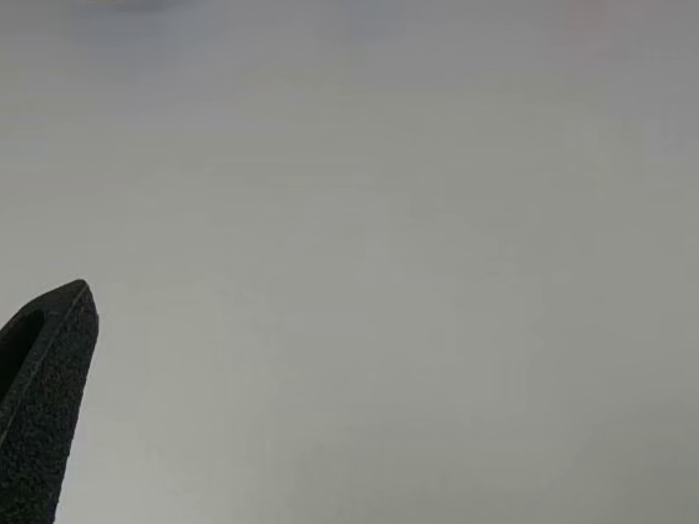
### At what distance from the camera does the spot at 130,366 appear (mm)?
About 283 mm.

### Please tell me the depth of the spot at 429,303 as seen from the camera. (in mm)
About 305 mm.

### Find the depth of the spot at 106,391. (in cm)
About 27.5 cm.

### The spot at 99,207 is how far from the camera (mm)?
About 355 mm.

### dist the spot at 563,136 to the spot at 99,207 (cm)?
About 21.8 cm.

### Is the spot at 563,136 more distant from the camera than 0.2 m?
Yes.

